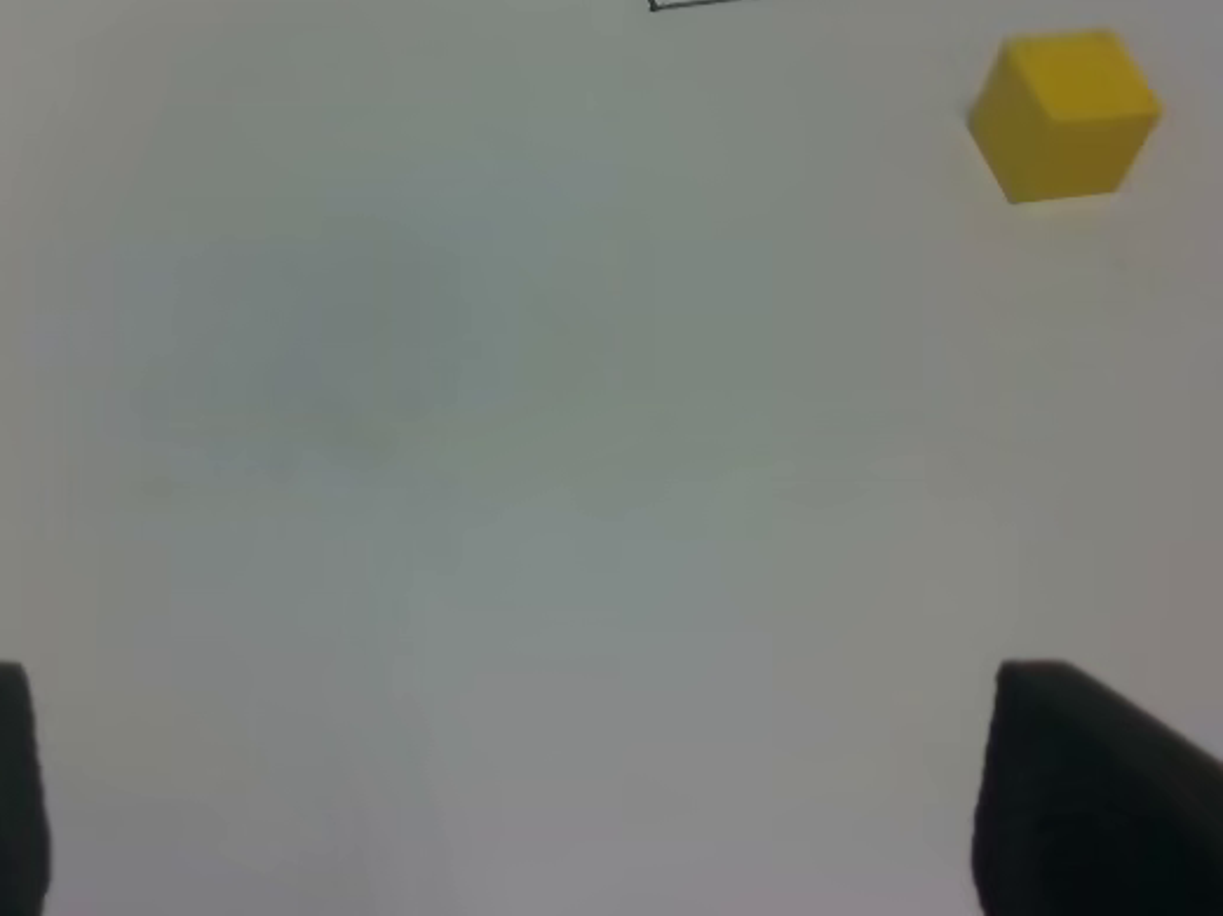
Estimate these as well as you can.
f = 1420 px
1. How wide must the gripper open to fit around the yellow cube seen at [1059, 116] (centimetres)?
Best guess: 6.3 centimetres.
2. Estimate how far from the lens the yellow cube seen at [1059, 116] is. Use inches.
It's about 18.1 inches away.
